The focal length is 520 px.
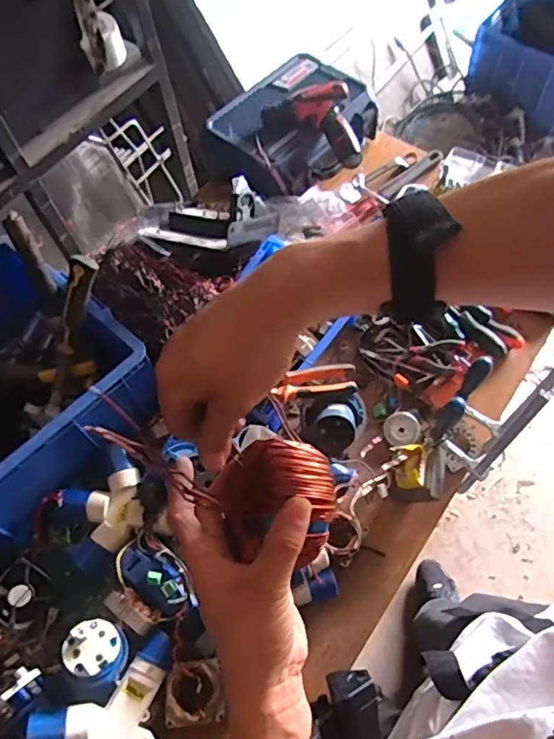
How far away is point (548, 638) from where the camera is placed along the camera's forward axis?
38.6 centimetres

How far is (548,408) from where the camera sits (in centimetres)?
169.7

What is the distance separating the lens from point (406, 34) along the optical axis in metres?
2.487

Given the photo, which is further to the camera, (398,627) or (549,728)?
(398,627)

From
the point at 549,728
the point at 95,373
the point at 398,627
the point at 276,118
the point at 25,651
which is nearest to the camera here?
the point at 549,728

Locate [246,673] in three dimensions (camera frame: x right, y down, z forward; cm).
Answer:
(-1.7, 17.0, 27.5)

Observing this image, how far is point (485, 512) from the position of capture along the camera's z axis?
1.506 m

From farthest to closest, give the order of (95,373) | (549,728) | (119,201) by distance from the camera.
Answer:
(119,201), (95,373), (549,728)

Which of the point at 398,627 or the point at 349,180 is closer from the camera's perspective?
the point at 349,180

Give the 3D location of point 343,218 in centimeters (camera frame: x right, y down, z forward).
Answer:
(14.3, -30.1, 109.8)

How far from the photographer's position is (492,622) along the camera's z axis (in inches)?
21.28

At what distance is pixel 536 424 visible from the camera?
5.494ft

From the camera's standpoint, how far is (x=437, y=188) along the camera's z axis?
3.881 ft

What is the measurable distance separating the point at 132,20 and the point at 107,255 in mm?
519

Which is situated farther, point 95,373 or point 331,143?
point 331,143

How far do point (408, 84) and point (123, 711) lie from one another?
2.668 metres

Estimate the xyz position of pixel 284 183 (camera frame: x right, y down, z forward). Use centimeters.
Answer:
(2.2, -38.0, 114.1)

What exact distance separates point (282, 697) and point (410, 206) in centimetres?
28.1

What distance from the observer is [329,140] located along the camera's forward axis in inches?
45.01

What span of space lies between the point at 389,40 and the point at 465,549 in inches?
85.56

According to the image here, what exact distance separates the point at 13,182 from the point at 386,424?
2.617 feet

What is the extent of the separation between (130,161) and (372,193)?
0.736m

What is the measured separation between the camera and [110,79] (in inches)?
44.98
